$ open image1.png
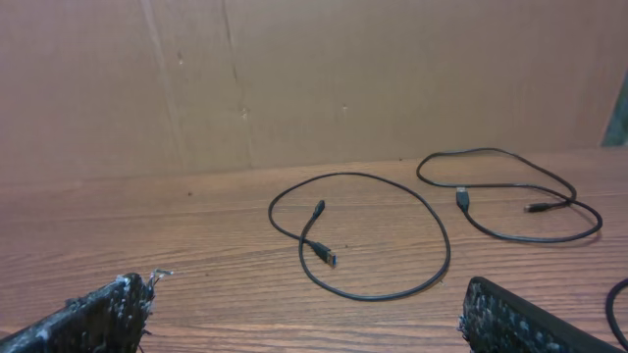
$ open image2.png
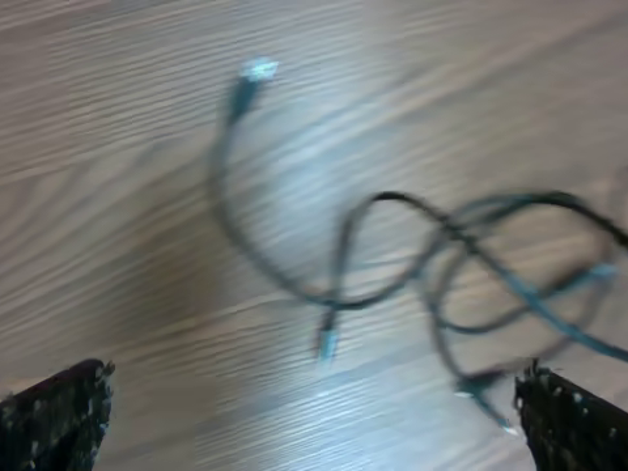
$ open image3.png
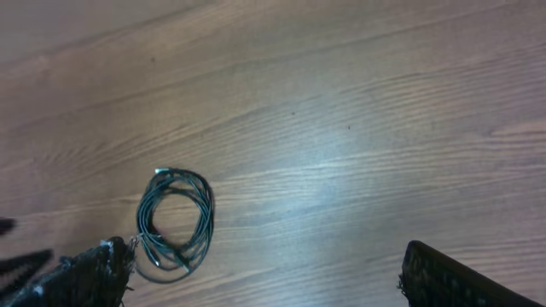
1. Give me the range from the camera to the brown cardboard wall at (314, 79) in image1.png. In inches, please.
It's about 22.7 inches away.
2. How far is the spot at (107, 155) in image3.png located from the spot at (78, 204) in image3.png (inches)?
Roughly 4.5 inches in a straight line.
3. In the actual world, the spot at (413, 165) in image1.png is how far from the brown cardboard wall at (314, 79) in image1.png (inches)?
Estimated: 9.5 inches.
